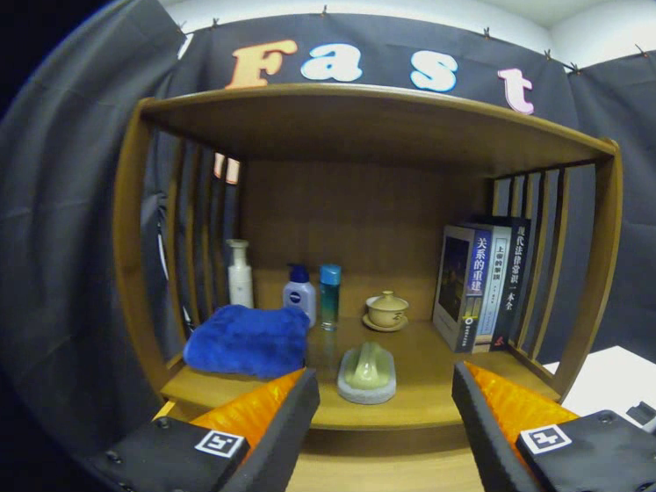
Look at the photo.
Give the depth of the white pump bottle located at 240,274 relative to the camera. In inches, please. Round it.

21 inches.

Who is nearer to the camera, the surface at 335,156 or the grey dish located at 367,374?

The grey dish located at 367,374.

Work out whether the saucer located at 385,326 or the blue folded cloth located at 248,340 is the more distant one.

The saucer.

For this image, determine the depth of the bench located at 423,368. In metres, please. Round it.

0.38 metres.

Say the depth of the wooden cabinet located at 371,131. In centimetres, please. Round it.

33 centimetres.

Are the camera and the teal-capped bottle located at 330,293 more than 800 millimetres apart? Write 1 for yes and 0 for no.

0

